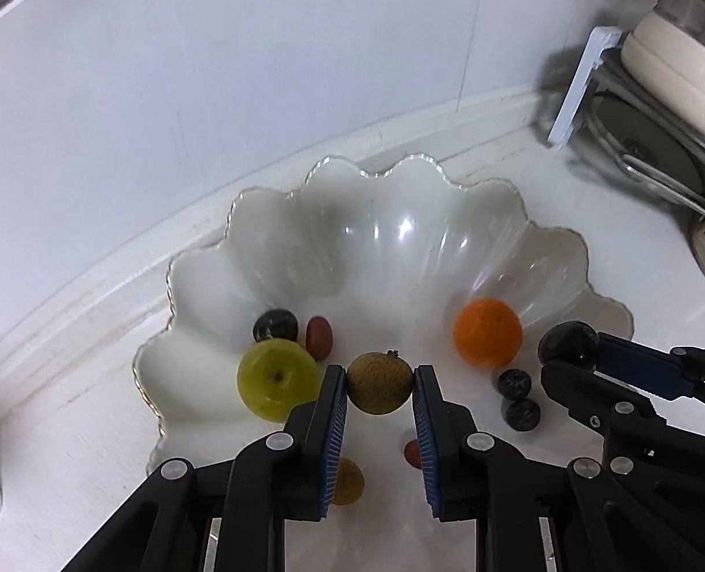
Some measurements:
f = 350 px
Question: the point at (655, 327) vs the point at (657, 232), which is further away
A: the point at (655, 327)
B: the point at (657, 232)
Answer: B

Question: The point at (459, 54) and the point at (360, 567): which is further from the camera?
A: the point at (459, 54)
B: the point at (360, 567)
Answer: A

Question: Is it the case that the point at (235, 232) lies farther from the camera than the point at (293, 547)?
A: Yes
B: No
Answer: A

Question: distance camera the point at (633, 223)
A: 0.435m
B: 0.303m
Answer: B

Question: Estimate the distance that separates the point at (235, 232) and the point at (293, 547).
A: 0.188m
B: 0.343m
C: 0.627m
Answer: A

